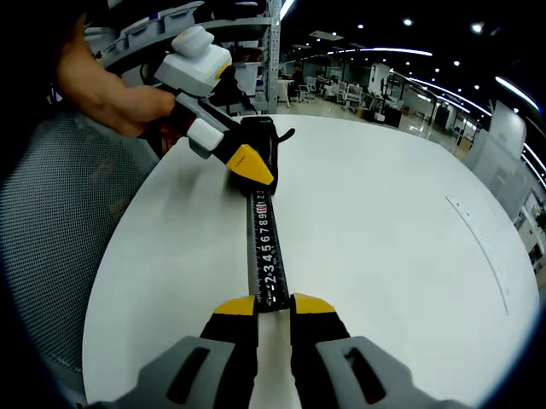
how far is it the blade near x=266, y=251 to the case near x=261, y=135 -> 0.125 meters
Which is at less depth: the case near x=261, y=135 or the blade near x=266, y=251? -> the blade
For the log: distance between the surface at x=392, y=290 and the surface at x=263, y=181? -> 0.173 meters
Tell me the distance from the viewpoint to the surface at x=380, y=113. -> 3.483 meters
